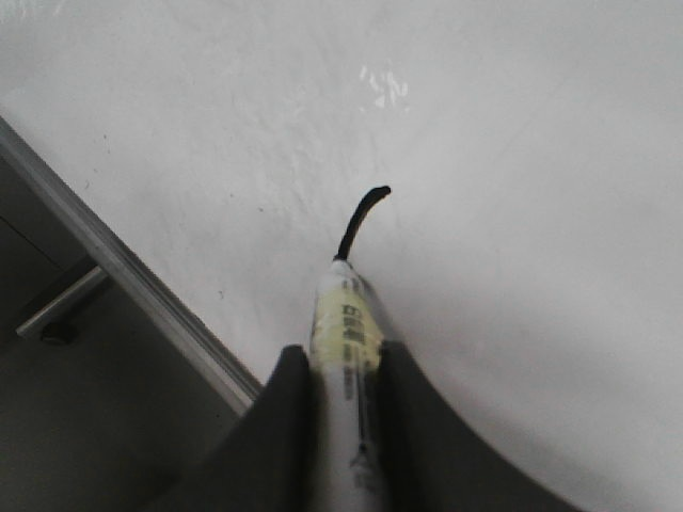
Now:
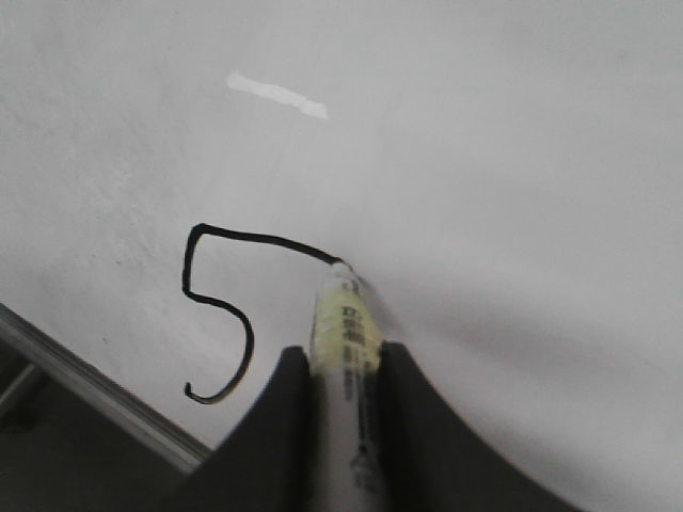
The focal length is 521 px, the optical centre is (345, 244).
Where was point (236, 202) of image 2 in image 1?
[445, 168]
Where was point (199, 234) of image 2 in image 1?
[379, 197]
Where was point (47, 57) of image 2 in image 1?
out of view
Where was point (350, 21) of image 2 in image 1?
out of view
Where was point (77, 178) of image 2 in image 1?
[233, 101]
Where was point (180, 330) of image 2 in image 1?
hidden
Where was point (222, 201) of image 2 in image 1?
[425, 163]
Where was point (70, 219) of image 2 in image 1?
[213, 147]
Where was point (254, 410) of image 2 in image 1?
on the gripper
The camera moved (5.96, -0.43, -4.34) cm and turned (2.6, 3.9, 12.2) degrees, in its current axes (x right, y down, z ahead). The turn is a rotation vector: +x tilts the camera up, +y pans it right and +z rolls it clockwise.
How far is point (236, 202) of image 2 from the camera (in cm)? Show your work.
Same point in image 1: (445, 168)
Lens distortion: small
Corrected for the turn = (445, 168) rotated by (-2.6, -3.9, -12.2) degrees = (393, 177)
Shift in x = 393 - 236 = 157 px
Pixels from centre = 393 - 345 = 48 px
Depth = (focal length * move right - pixels from centre * move ahead) / shift = (521 * 5.96 - 48 * (-4.34)) / 157 = (3105.16 - (-208.32)) / 157 = 3313.48 / 157 = 21.1 cm
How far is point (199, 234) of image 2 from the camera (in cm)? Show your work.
Same point in image 1: (379, 197)
Lens distortion: small
Corrected for the turn = (379, 197) rotated by (-2.6, -3.9, -12.2) degrees = (336, 218)
Shift in x = 336 - 199 = 137 px
Pixels from centre = 336 - 345 = -9 px
Depth = (focal length * move right - pixels from centre * move ahead) / shift = (521 * 5.96 - (-9) * (-4.34)) / 137 = (3105.16 - 39.06) / 137 = 3066.1 / 137 = 22.4 cm
